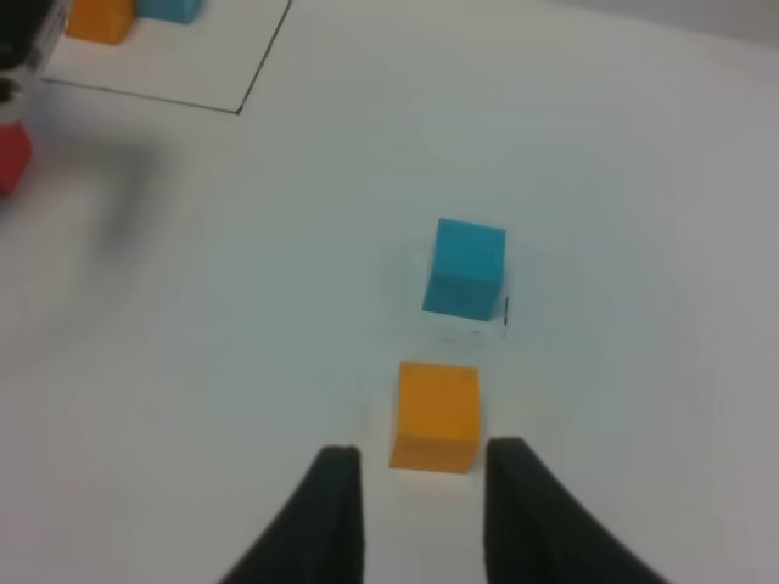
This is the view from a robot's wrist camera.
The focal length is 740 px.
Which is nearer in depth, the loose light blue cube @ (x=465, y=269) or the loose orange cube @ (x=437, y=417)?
The loose orange cube is nearer the lens.
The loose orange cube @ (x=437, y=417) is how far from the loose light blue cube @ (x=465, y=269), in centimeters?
roughly 9.7 cm
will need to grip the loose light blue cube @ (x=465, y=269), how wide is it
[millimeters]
About 41 mm across.
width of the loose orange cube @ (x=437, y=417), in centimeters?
It measures about 4.0 cm.
